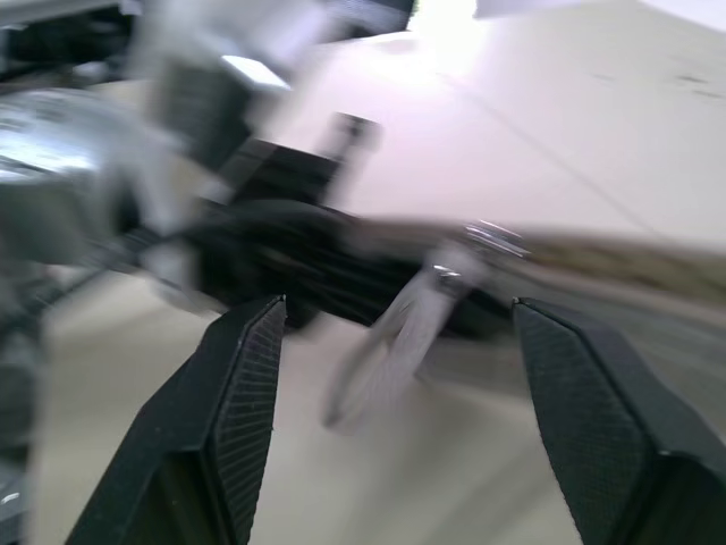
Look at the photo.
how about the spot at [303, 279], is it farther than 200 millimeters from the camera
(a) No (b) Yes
a

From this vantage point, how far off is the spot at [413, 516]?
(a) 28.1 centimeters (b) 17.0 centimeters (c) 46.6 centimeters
b

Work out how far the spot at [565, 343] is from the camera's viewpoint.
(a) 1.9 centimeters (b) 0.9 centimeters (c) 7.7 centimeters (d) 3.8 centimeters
c

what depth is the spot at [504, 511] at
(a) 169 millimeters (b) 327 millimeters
a

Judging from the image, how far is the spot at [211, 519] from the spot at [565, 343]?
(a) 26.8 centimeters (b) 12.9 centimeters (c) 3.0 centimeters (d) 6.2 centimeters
d

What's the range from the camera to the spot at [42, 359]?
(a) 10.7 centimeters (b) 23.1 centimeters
b

